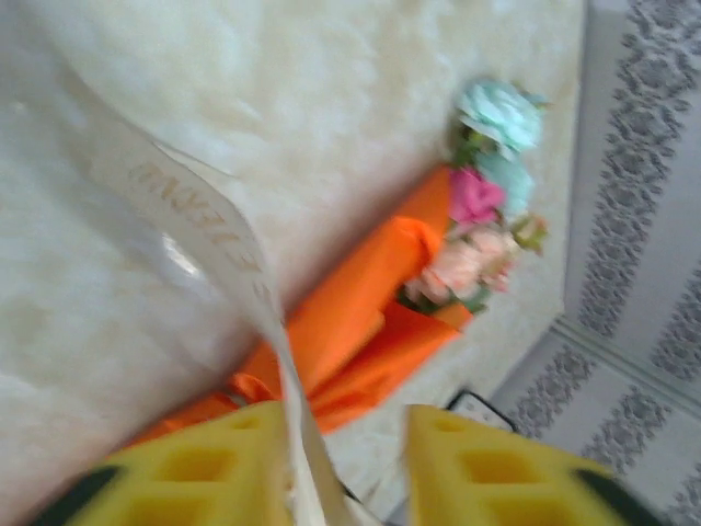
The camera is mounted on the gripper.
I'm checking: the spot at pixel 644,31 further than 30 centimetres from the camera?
yes
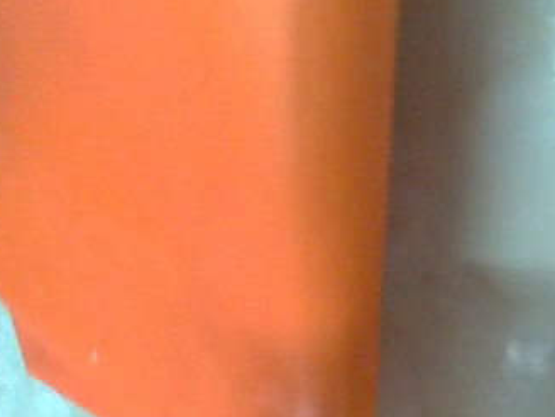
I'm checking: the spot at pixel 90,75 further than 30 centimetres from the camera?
no
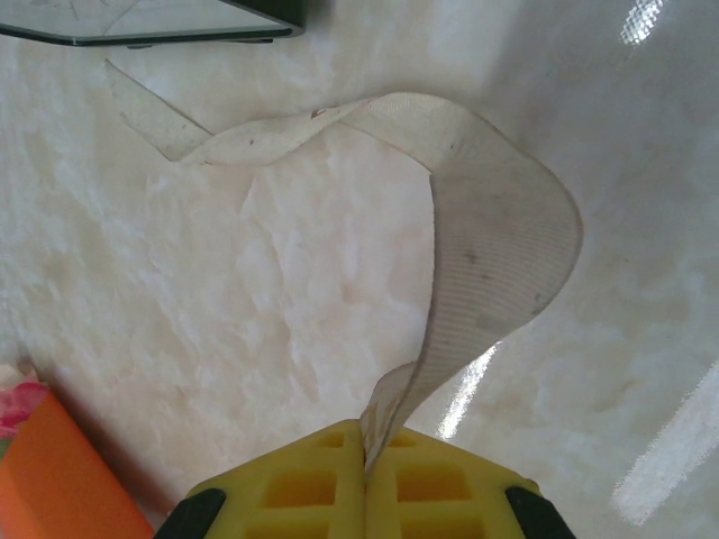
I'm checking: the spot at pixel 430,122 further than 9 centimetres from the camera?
yes
